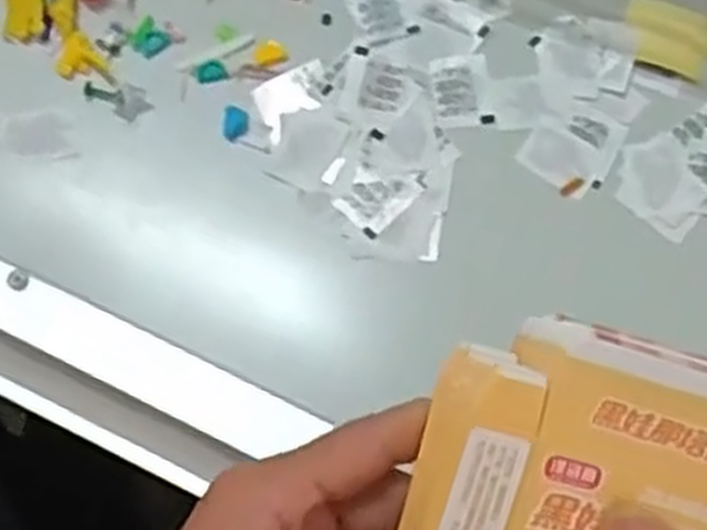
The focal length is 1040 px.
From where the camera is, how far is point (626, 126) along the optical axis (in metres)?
0.427

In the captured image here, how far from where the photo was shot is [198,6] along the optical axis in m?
0.443

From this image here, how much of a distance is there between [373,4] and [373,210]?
0.093 metres

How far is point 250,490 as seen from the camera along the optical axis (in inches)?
11.89

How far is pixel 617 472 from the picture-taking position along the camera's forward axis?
28.3cm

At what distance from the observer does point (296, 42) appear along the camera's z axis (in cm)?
43.6

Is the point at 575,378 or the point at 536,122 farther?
the point at 536,122

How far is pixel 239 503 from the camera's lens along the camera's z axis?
0.299 m

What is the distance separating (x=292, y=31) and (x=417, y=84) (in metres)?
0.058

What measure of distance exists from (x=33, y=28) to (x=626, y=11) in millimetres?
249

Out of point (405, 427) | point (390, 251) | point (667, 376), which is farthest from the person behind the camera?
point (390, 251)

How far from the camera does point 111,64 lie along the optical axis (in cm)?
43.2

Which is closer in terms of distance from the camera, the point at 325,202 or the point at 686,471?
the point at 686,471

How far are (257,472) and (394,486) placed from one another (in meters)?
0.050

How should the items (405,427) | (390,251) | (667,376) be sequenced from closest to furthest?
(667,376) → (405,427) → (390,251)

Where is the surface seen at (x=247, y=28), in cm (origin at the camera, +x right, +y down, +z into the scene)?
(-4.5, -10.0, 43.9)

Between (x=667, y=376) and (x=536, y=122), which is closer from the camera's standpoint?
(x=667, y=376)

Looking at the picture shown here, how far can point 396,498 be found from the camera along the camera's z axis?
13.11 inches

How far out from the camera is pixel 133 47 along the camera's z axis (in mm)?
434

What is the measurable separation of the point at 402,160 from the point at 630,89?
0.100 m

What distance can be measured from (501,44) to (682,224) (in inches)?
4.14

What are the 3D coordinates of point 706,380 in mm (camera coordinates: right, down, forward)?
(94, 31, 277)

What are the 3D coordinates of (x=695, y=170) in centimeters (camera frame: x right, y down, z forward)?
(13.8, -3.8, 42.0)
